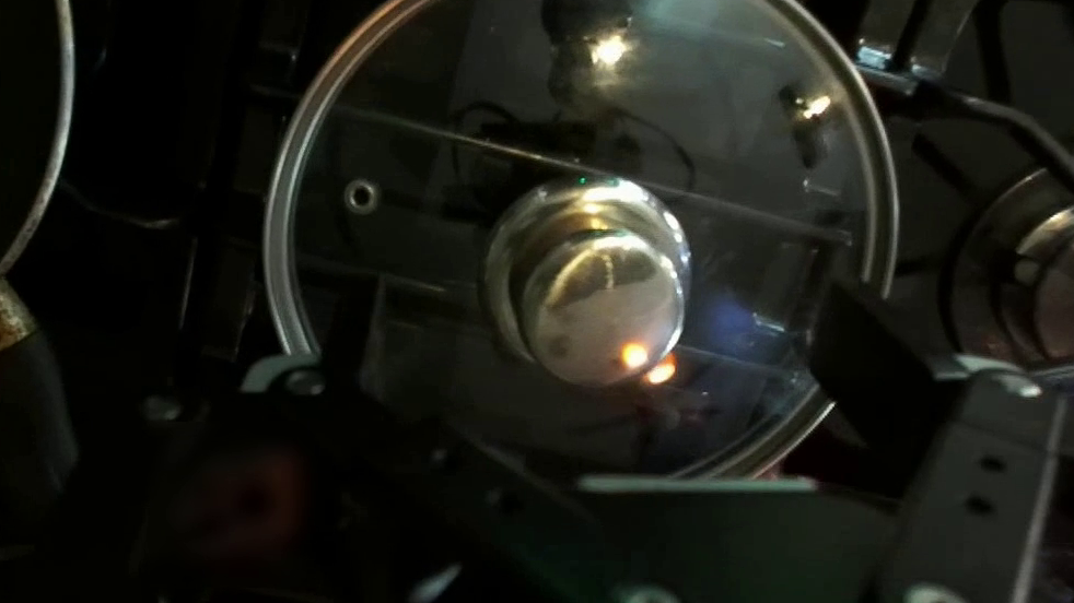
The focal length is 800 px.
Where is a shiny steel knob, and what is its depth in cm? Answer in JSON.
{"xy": [586, 267], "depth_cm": 20.3}
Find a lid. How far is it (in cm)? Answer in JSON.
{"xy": [586, 179], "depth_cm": 23.6}
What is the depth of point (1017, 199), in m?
0.300
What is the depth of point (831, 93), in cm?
23.6
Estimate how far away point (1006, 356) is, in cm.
31.4
